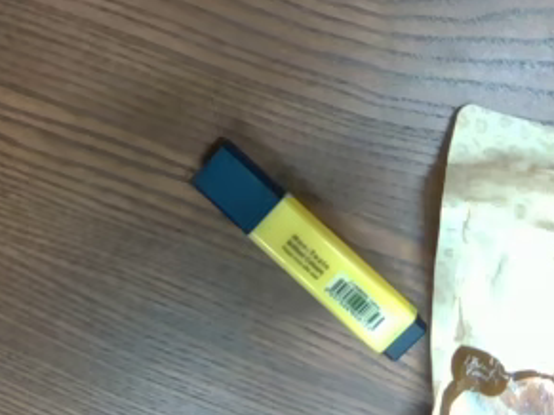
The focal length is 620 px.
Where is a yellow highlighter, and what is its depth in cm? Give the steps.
Pixel: (237, 185)
Endpoints: (208, 159), (412, 346)
Size in the image = sqrt((412 - 208)^2 + (346 - 159)^2) = 277 px
Physical size ≈ 11.5 cm
Distance from the camera = focal length * physical size / size in the image = 620 * 11.5 / 277 = 25.7 cm
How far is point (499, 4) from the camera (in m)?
0.250
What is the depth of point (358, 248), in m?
0.268
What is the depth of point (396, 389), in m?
0.276
